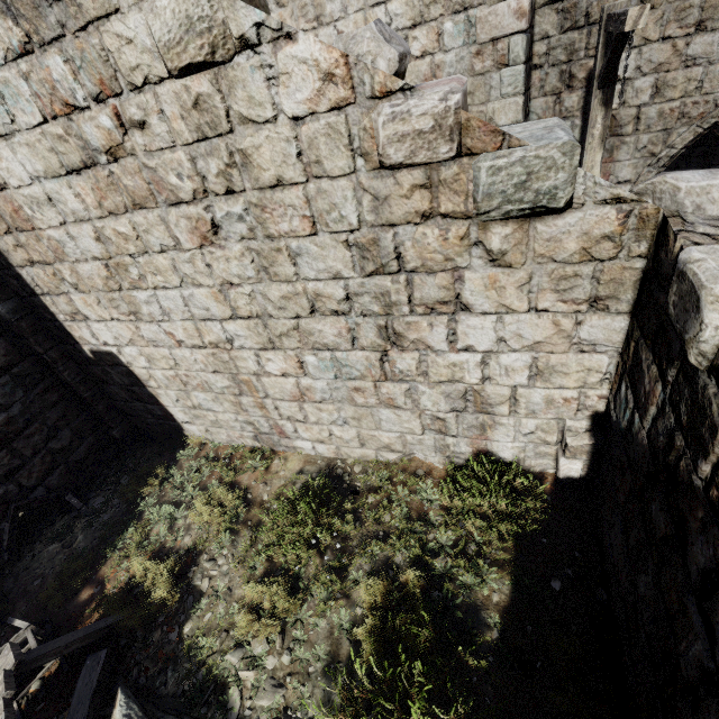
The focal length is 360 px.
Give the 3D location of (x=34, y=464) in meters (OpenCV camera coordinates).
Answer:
(-5.83, 1.88, 6.44)

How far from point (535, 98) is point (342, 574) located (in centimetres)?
855

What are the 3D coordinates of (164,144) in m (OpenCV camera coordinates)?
(-1.85, -2.04, 3.41)

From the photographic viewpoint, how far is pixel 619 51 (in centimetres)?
461

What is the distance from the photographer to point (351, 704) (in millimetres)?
3422

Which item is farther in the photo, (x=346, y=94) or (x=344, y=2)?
(x=344, y=2)

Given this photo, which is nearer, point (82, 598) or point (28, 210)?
point (28, 210)

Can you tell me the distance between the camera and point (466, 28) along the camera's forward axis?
565cm

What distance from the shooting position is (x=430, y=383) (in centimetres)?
432

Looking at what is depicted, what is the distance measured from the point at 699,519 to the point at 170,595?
5.73 m

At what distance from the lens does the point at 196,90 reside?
3.04 meters

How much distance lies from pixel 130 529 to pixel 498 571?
5616mm

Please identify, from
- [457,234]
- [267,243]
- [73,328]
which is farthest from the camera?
[73,328]

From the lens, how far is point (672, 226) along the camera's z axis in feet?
7.98

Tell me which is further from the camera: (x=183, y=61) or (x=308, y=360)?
(x=308, y=360)

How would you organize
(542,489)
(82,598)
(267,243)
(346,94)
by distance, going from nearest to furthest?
1. (346,94)
2. (267,243)
3. (542,489)
4. (82,598)

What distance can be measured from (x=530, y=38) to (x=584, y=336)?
579 centimetres

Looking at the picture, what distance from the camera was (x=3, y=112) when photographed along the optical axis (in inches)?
148

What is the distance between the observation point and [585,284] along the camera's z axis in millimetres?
3094

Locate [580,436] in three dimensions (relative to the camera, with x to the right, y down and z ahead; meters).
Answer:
(2.45, 0.85, 3.98)

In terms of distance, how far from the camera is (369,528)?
4797mm

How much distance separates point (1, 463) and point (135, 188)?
553 centimetres

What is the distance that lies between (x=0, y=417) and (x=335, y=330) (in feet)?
20.0
